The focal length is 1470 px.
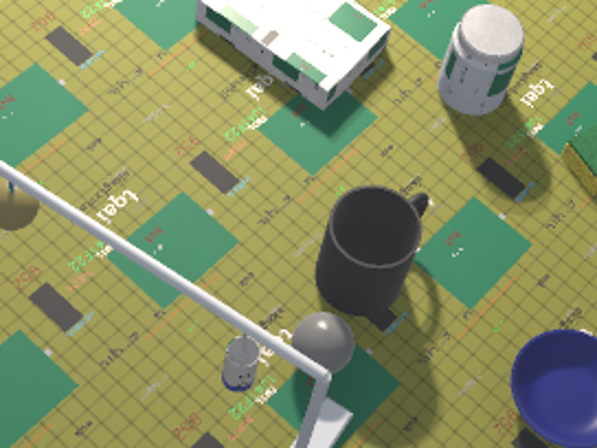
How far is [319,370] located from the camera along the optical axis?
1.10 meters

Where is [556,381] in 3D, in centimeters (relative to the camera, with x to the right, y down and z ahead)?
(24.1, 14.7, 137.1)

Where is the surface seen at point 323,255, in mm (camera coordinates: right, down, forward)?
(23, 29, 1347)

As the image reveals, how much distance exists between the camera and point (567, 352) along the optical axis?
54.34 inches

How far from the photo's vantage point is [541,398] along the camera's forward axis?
1.36 metres

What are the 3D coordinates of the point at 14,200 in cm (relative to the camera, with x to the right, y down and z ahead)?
(-22.3, -1.9, 117.2)

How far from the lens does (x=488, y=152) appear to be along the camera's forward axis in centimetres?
149.0

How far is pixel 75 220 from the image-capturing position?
1.14m

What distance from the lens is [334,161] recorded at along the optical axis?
1463mm

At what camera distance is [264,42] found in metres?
1.48

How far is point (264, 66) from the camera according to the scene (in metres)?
1.50

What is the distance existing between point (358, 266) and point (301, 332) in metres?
0.08

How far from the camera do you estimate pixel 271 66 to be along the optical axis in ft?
4.91
